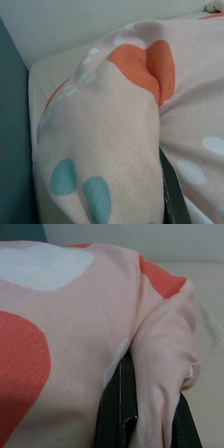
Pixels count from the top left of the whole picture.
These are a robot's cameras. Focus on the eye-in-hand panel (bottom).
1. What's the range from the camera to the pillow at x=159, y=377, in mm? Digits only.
69
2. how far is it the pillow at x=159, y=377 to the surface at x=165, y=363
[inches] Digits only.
0.3
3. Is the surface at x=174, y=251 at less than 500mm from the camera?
No
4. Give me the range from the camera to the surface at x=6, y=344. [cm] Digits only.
6.5
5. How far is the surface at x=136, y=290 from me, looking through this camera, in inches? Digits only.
4.3
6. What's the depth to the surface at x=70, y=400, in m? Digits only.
0.066
